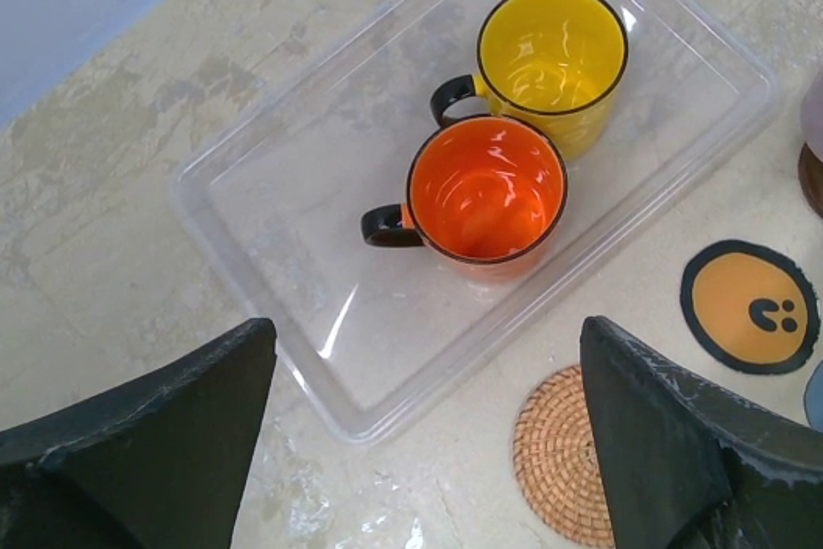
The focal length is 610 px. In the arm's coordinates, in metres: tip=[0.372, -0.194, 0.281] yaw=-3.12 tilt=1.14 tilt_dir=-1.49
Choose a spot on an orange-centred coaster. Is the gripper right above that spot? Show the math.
Orange-centred coaster: at (748, 303)
Where the gripper would land: (493, 388)
Offset right in the image: about 0.167 m
Offset up in the image: about 0.051 m
Image right, in the arm's axes = (cos(yaw), sin(yaw)) = (cos(-3.12), sin(-3.12)) = (-1.000, -0.022)
Image up, in the arm's axes = (-sin(yaw), cos(yaw)) = (0.022, -1.000)
Move = offset right * image right + offset up * image up = 0.167 * (-1.000, -0.022) + 0.051 * (0.022, -1.000) = (-0.166, -0.055) m
New position = tip + move = (0.372, -0.194) + (-0.166, -0.055) = (0.206, -0.249) m
Distance to move = sqrt((-0.166)^2 + (-0.055)^2) = 0.175 m
Lined up (within 0.02 m)? 0.175 >= 0.02, so no
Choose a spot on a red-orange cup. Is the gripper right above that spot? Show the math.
Red-orange cup: at (487, 187)
Where the gripper would land: (493, 388)
Offset right in the image: about 0.001 m
Offset up in the image: about 0.129 m
Image right, in the arm's axes = (cos(yaw), sin(yaw)) = (cos(-3.12), sin(-3.12)) = (-1.000, -0.022)
Image up, in the arm's axes = (-sin(yaw), cos(yaw)) = (0.022, -1.000)
Move = offset right * image right + offset up * image up = 0.001 * (-1.000, -0.022) + 0.129 * (0.022, -1.000) = (0.002, -0.129) m
New position = tip + move = (0.372, -0.194) + (0.002, -0.129) = (0.374, -0.323) m
Distance to move = sqrt(0.002^2 + (-0.129)^2) = 0.129 m
Lined up (within 0.02 m)? 0.129 >= 0.02, so no
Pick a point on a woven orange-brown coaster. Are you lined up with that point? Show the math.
Woven orange-brown coaster: at (565, 456)
Where the gripper would land: (493, 388)
Offset right in the image: about 0.044 m
Offset up in the image: about -0.041 m
Image right, in the arm's axes = (cos(yaw), sin(yaw)) = (cos(-3.12), sin(-3.12)) = (-1.000, -0.022)
Image up, in the arm's axes = (-sin(yaw), cos(yaw)) = (0.022, -1.000)
Move = offset right * image right + offset up * image up = 0.044 * (-1.000, -0.022) + (-0.041) * (0.022, -1.000) = (-0.045, 0.040) m
New position = tip + move = (0.372, -0.194) + (-0.045, 0.040) = (0.327, -0.154) m
Distance to move = sqrt((-0.045)^2 + 0.040^2) = 0.060 m
Lined up (within 0.02 m)? 0.060 >= 0.02, so no
